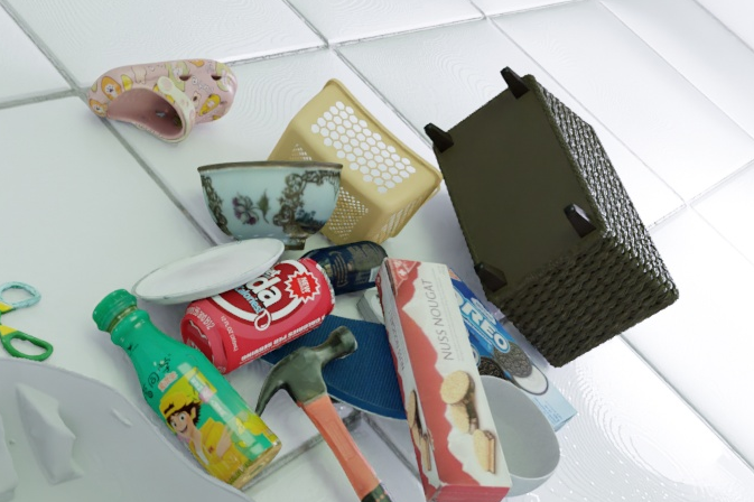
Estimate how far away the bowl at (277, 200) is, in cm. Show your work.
Edge pixels: (200, 182), (340, 185)
True size ≈ 15.4 cm
Size in pixels = √((340 - 200)² + (185 - 182)²) = 140 px
Focal length ≈ 1030 px
Distance from the camera = focal length · true size / size in pixels = 1030 · 15.4 / 140 = 113.3 cm
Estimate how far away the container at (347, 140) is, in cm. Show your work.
Edge pixels: (290, 120), (406, 224)
True size ≈ 19.0 cm
Size in pixels = √((406 - 290)² + (224 - 120)²) = 156 px
Distance from the camera = focal length · true size / size in pixels = 1030 · 19.0 / 156 = 125.4 cm
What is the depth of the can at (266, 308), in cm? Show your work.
Edge pixels: (185, 344), (325, 273)
True size ≈ 15.1 cm
Size in pixels = √((325 - 185)² + (344 - 273)²) = 157 px
Distance from the camera = focal length · true size / size in pixels = 1030 · 15.1 / 157 = 99.1 cm
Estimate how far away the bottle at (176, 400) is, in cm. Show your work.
Edge pixels: (103, 297), (259, 474)
True size ≈ 21.4 cm
Size in pixels = √((259 - 103)² + (474 - 297)²) = 236 px
Distance from the camera = focal length · true size / size in pixels = 1030 · 21.4 / 236 = 93.4 cm
